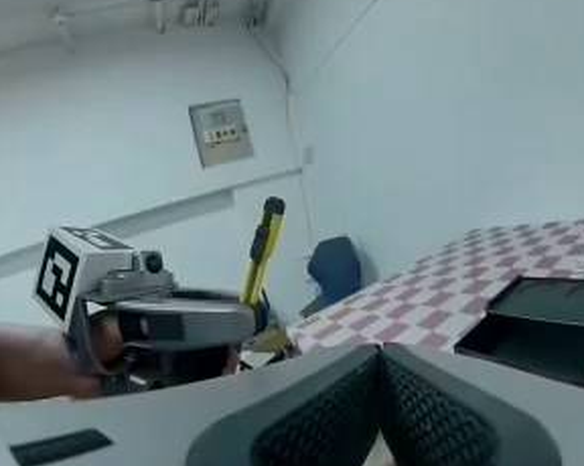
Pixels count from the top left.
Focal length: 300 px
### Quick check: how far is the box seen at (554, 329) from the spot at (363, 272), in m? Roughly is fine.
I get 2.17 metres.

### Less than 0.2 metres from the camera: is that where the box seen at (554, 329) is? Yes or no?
No.

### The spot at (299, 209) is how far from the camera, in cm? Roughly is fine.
281 centimetres from the camera.

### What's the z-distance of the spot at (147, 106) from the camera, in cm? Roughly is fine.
Maybe 245 centimetres.

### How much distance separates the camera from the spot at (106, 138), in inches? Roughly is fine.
Looks like 93 inches.

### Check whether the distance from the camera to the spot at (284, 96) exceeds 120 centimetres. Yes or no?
Yes.

